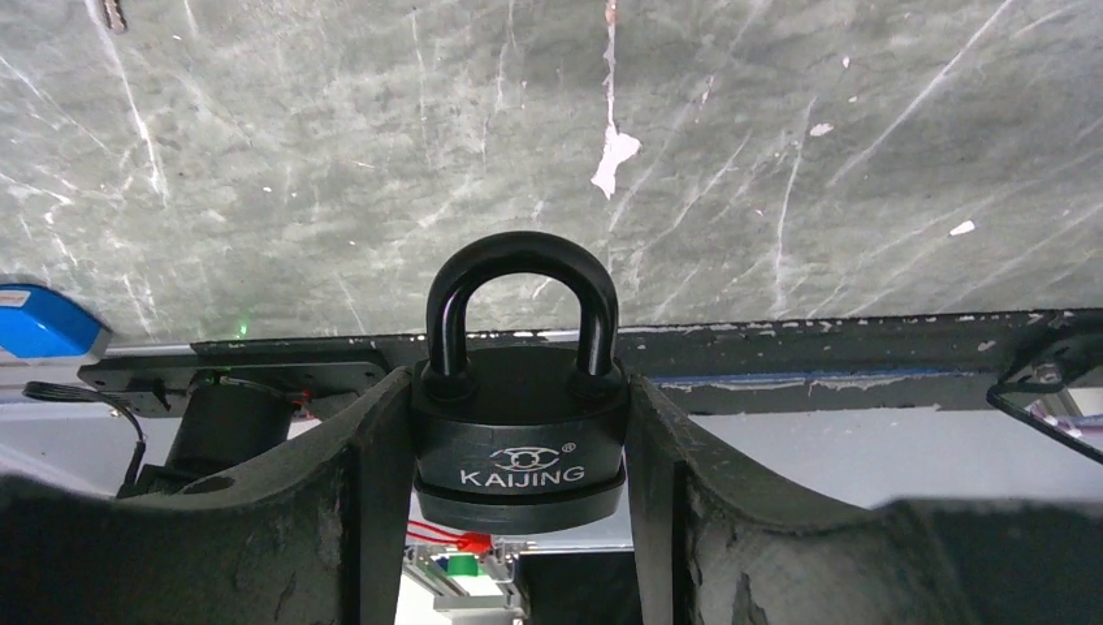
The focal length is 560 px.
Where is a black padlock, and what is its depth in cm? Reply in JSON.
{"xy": [518, 409], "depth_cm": 12.1}
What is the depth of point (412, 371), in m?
0.14
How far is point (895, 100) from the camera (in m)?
0.21
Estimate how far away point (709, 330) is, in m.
0.34
